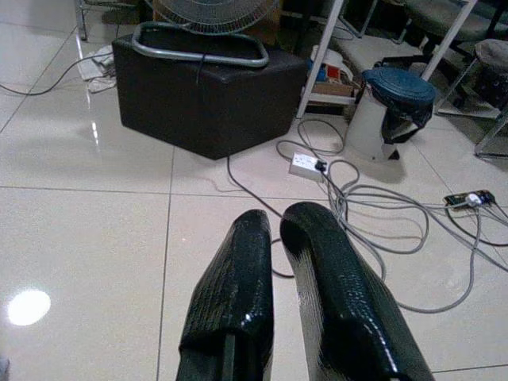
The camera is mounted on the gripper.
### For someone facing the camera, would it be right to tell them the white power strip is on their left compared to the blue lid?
no

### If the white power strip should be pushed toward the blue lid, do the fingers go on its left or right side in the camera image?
left

